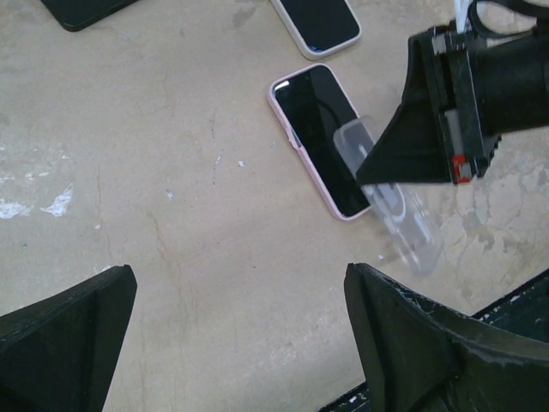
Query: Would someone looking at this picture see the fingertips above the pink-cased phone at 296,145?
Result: No
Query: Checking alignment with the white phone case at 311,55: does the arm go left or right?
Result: Right
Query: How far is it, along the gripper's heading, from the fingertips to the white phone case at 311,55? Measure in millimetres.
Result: Approximately 284 millimetres
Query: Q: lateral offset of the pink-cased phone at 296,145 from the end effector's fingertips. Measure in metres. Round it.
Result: Right by 0.04 metres
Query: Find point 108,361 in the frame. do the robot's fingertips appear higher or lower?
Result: Higher
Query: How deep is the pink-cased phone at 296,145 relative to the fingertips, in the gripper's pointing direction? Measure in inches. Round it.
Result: Approximately 8 inches
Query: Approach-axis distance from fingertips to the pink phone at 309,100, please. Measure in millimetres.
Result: Approximately 238 millimetres
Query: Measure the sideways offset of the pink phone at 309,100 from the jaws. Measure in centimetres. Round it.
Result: Right by 6 centimetres
